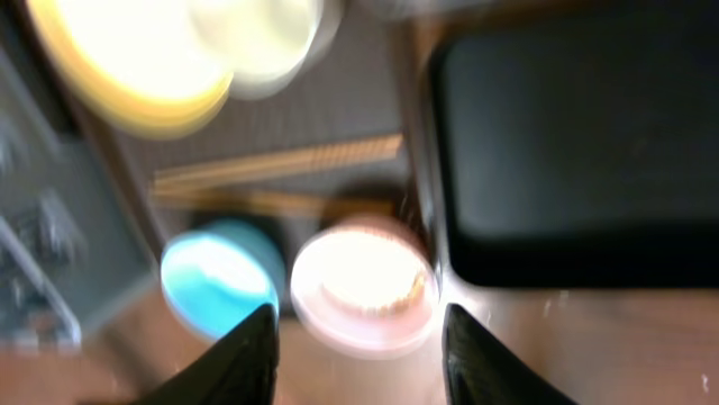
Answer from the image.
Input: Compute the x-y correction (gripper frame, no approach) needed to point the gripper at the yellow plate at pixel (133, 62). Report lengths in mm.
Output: 186 millimeters to the left, 51 millimeters up
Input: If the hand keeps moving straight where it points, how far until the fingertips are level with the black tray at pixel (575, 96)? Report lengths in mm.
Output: 173 millimeters
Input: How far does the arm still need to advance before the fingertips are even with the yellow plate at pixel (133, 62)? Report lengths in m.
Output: 0.246 meters
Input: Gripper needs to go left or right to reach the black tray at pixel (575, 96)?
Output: right
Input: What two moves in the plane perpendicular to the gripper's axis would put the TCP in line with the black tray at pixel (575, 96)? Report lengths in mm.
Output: 142 millimeters to the right, 35 millimeters up
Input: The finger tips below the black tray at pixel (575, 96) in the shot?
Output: yes
